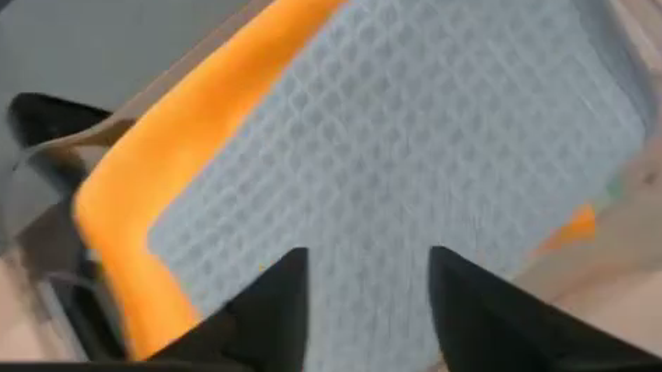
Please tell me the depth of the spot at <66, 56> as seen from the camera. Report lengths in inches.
52.4 inches
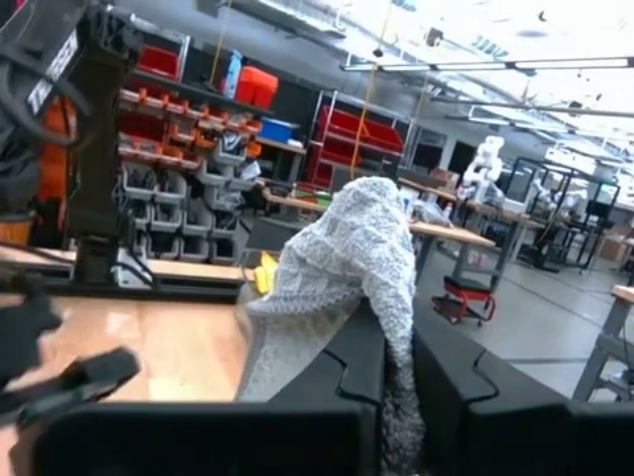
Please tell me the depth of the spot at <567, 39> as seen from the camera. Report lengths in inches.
166.0 inches
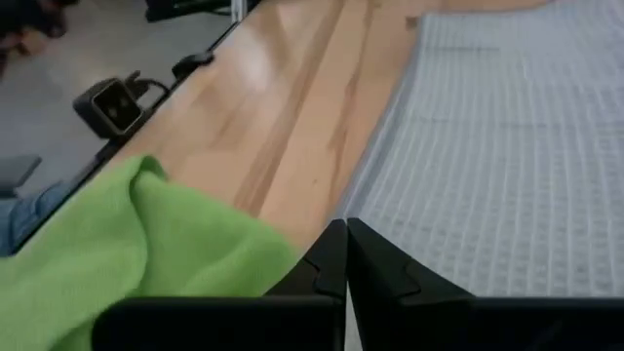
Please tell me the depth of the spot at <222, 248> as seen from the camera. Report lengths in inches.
6.8 inches
